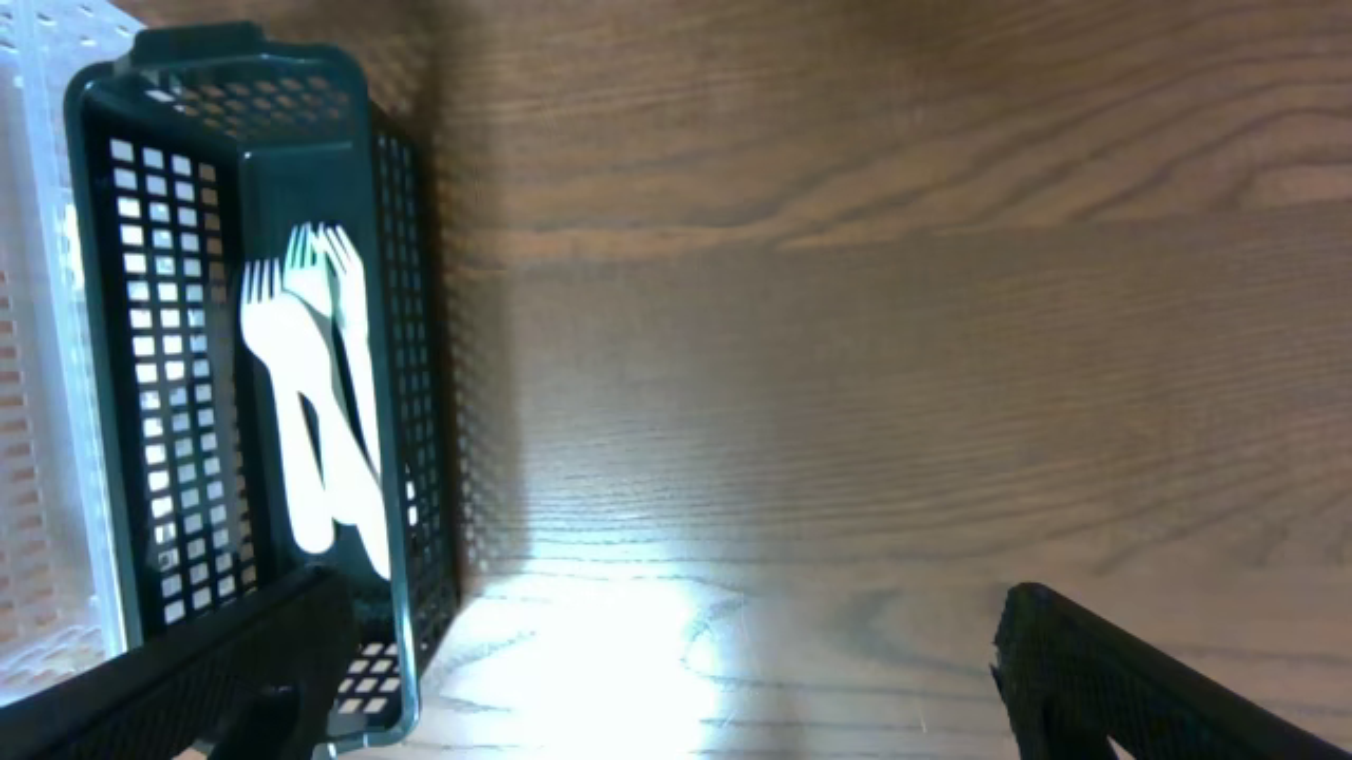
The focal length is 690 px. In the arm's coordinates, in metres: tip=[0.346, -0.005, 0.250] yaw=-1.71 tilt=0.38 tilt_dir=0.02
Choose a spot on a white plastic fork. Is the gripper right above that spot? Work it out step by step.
White plastic fork: at (260, 309)
Going straight down, the gripper lands at: (704, 420)
Error right in the picture ≈ -0.225 m
Error up in the picture ≈ 0.057 m
Picture right, in the arm's axes = (cos(yaw), sin(yaw)) = (cos(-1.71), sin(-1.71)) = (-0.139, -0.990)
Picture up, in the arm's axes = (-sin(yaw), cos(yaw)) = (0.990, -0.139)
Move = error right · picture right + error up · picture up = -0.225 · (-0.139, -0.990) + 0.057 · (0.990, -0.139) = (0.088, 0.215) m
Goal = tip + move = (0.346, -0.005) + (0.088, 0.215) = (0.434, 0.210) m
Distance to move = √(0.088² + 0.215²) = 0.232 m
Lined up (within 0.02 m)? 0.232 ≥ 0.02, so no
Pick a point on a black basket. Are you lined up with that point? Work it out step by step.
Black basket: at (237, 144)
Going straight down, the gripper lands at: (704, 420)
Error right in the picture ≈ -0.237 m
Error up in the picture ≈ 0.141 m
Picture right, in the arm's axes = (cos(yaw), sin(yaw)) = (cos(-1.71), sin(-1.71)) = (-0.139, -0.990)
Picture up, in the arm's axes = (-sin(yaw), cos(yaw)) = (0.990, -0.139)
Move = error right · picture right + error up · picture up = -0.237 · (-0.139, -0.990) + 0.141 · (0.990, -0.139) = (0.173, 0.215) m
Goal = tip + move = (0.346, -0.005) + (0.173, 0.215) = (0.519, 0.210) m
Distance to move = √(0.173² + 0.215²) = 0.276 m
Lined up (within 0.02 m)? 0.276 ≥ 0.02, so no
